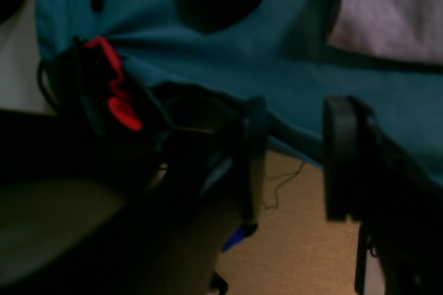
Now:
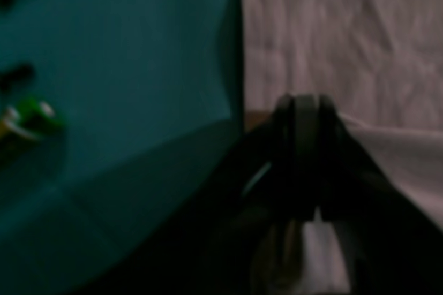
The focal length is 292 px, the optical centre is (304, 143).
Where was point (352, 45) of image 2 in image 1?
out of view
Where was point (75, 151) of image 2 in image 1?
out of view
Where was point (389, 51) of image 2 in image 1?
out of view
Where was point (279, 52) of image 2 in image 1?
out of view
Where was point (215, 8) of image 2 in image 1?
out of view
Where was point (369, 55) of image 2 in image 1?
out of view
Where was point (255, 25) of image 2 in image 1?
out of view
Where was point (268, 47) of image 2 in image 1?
out of view
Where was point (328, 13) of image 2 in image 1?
out of view
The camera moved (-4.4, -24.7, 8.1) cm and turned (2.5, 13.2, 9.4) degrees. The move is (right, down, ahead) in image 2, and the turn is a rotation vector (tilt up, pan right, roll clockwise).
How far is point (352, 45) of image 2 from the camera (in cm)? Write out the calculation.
In image 1: out of view, so can't triangulate
Depth ≈ 13.5 cm
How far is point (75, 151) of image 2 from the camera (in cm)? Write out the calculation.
In image 1: out of view, so can't triangulate
Depth ≈ 12.1 cm
